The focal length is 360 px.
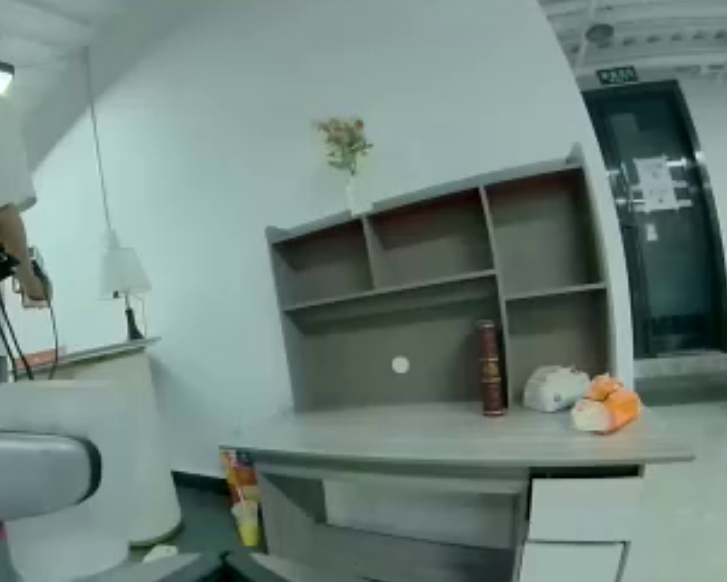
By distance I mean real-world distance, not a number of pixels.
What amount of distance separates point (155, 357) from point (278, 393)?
2.325ft

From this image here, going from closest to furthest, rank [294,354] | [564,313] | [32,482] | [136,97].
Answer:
1. [32,482]
2. [564,313]
3. [294,354]
4. [136,97]

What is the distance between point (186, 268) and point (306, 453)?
1055 millimetres

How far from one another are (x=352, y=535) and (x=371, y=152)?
1214 millimetres

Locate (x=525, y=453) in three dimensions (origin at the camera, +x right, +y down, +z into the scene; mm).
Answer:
(314, 277, 646)

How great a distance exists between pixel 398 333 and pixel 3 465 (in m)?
1.11

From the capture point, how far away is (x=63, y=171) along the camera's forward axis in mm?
1806

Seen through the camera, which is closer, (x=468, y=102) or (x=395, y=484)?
(x=395, y=484)

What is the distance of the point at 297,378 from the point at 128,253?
80.7cm

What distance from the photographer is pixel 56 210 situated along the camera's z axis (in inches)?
72.00

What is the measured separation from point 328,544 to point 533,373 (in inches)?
31.48

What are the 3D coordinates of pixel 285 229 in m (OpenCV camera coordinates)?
(-0.244, -0.204, 1.192)

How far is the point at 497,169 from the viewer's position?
107.6 cm

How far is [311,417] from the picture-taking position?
105.4cm

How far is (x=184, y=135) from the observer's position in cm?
146.9

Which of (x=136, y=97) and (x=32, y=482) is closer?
(x=32, y=482)

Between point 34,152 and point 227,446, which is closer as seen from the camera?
point 227,446

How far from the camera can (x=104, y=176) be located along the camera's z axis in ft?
5.45

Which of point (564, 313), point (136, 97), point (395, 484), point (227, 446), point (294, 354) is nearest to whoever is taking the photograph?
point (395, 484)

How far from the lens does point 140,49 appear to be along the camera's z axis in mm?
1582

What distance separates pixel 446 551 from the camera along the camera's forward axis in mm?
946

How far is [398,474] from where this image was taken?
706 mm

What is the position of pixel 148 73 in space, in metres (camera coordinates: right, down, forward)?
(-0.958, -1.159, 1.554)
